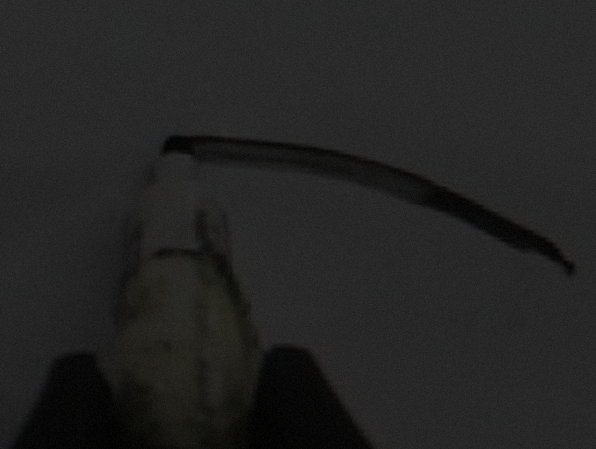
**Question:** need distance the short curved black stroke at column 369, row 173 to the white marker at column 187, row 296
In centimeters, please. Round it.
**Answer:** approx 6 cm

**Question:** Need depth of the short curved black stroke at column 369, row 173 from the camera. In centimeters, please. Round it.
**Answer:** It's 18 cm away.

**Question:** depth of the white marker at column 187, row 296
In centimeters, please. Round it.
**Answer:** The depth is 13 cm.

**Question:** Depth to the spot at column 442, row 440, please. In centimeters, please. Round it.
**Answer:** Depth: 19 cm.

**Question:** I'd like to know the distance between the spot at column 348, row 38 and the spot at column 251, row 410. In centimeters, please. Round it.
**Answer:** Looks like 8 cm.

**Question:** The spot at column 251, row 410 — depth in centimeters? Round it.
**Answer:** It's 10 cm away.

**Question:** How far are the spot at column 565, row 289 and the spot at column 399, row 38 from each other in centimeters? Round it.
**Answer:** Close to 5 cm.

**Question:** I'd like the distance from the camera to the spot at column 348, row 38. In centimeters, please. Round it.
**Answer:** The depth is 17 cm.

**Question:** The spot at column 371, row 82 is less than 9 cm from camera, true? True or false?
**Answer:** False.

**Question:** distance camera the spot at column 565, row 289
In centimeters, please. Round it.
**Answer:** 18 cm.

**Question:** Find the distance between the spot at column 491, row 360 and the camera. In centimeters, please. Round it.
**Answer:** I'd say 19 cm.

